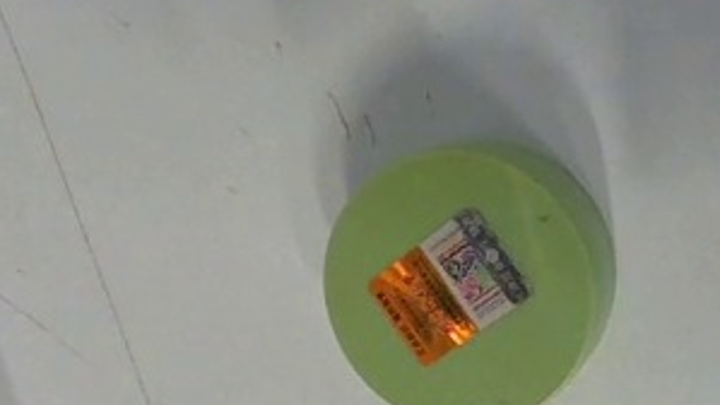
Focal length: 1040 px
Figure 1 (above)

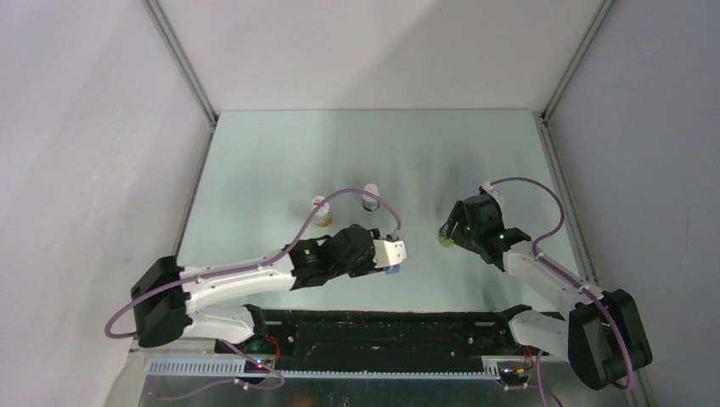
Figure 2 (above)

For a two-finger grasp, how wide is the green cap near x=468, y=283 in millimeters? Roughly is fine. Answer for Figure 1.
50 millimetres
